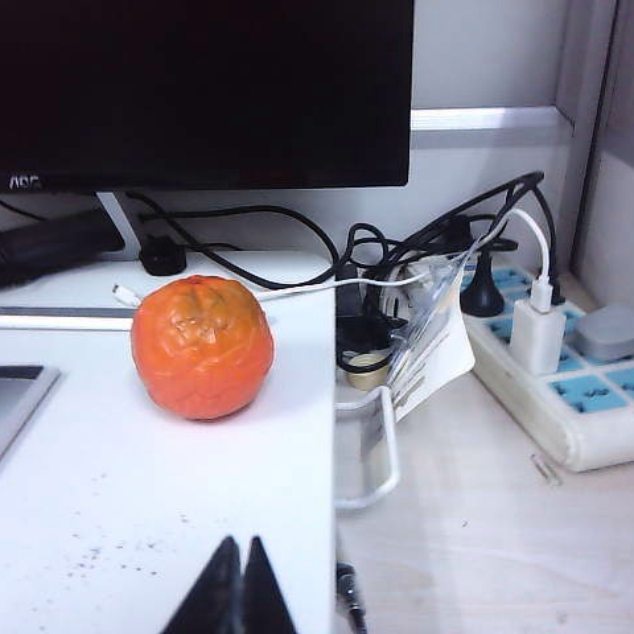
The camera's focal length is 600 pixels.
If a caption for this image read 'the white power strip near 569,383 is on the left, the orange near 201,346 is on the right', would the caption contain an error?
yes
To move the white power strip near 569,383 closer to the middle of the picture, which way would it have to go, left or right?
left
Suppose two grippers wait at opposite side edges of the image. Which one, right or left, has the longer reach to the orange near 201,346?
right
